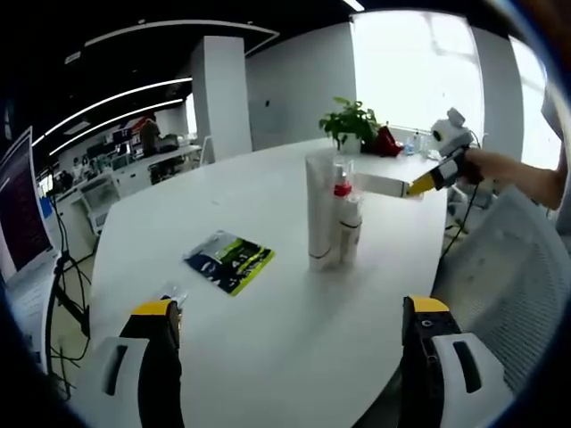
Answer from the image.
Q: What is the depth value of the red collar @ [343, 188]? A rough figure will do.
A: Approx. 27 centimetres.
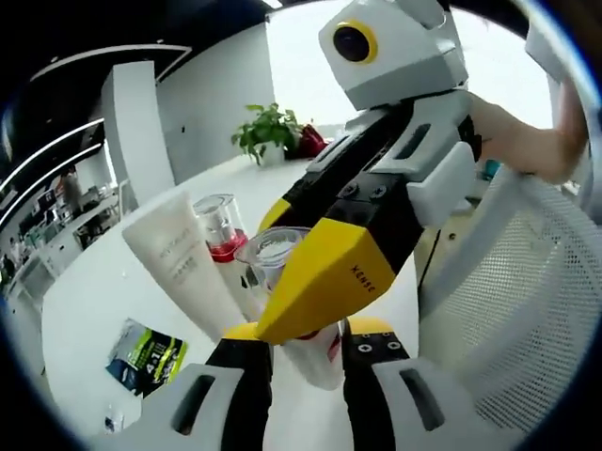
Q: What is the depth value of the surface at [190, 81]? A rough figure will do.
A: Approx. 215 centimetres.
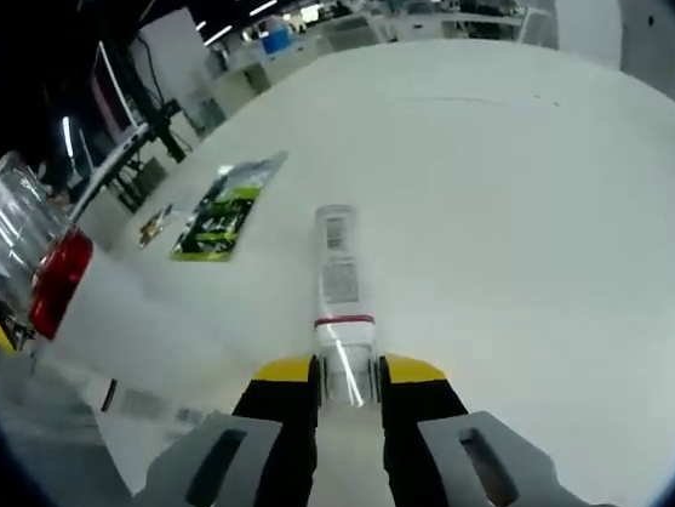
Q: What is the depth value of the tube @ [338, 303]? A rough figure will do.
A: Approx. 12 centimetres.
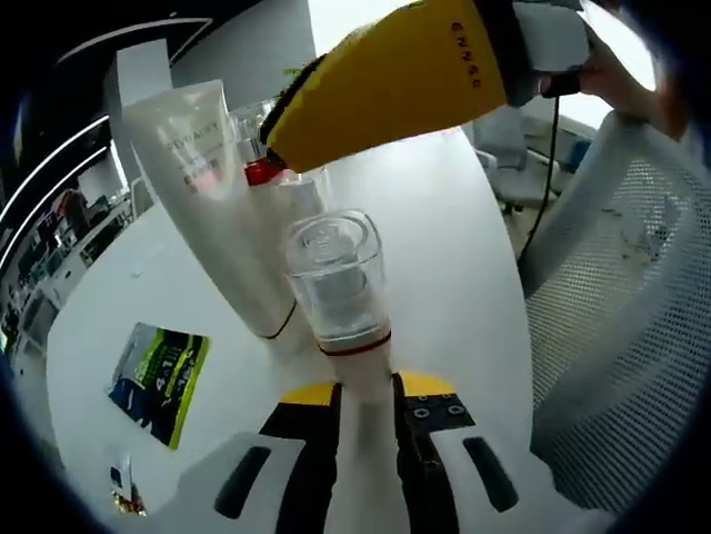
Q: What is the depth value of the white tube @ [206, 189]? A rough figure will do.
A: Approx. 9 centimetres.
